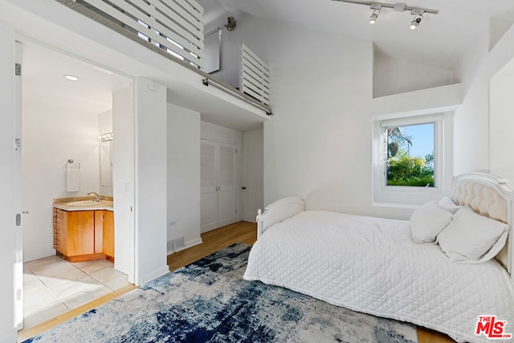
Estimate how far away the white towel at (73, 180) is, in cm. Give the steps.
Opposite edges: (72, 169), (72, 192)
Physical size: about 34.6 cm
Size in the image = 192 - 169 = 23 px
Focal length: about 220 px
Distance from the camera = focal length * physical size / size in the image = 220 * 34.6 / 23 = 331.0 cm
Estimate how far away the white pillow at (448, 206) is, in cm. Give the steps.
Opposite edges: (440, 199), (457, 211)
Physical size: about 21.6 cm
Size in the image = sqrt((457 - 440)^2 + (211 - 199)^2) = 21 px
Distance from the camera = focal length * physical size / size in the image = 220 * 21.6 / 21 = 226.3 cm
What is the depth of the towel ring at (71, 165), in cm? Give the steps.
Opposite edges: (64, 164), (80, 164)
Physical size: about 23.7 cm
Size in the image = 80 - 64 = 16 px
Distance from the camera = focal length * physical size / size in the image = 220 * 23.7 / 16 = 325.9 cm
